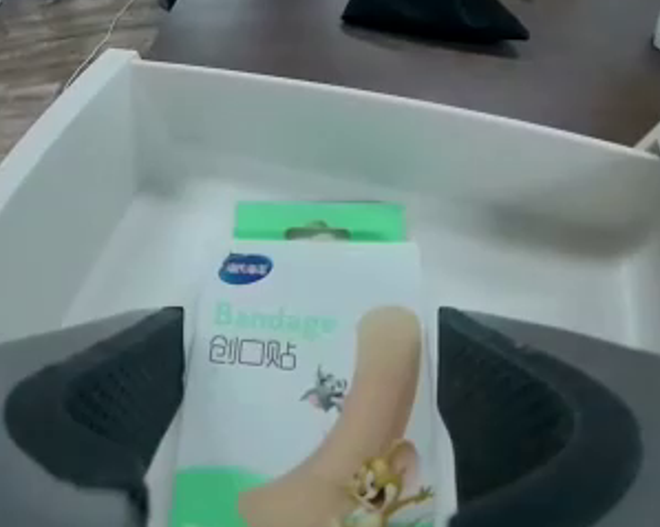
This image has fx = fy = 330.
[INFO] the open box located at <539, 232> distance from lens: 13.3 cm
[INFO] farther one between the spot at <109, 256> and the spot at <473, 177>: The spot at <109, 256>
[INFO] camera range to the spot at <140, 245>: 13.8 cm
